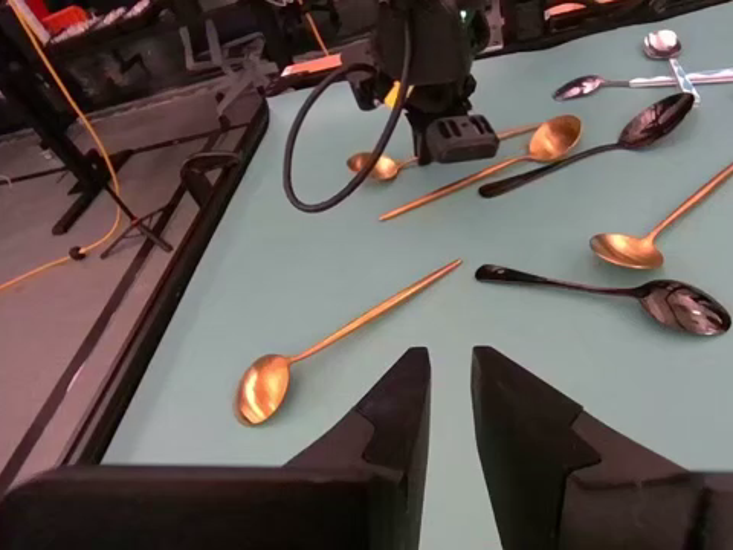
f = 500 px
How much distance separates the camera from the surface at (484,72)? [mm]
609 millimetres
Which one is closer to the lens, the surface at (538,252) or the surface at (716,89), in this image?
The surface at (538,252)
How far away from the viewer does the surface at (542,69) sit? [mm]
573 millimetres
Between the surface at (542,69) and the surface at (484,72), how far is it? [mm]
72 millimetres
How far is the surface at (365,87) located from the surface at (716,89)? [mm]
340 millimetres
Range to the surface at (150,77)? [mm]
3753 millimetres
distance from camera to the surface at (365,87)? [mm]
411 millimetres
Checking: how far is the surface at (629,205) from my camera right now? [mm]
383 millimetres
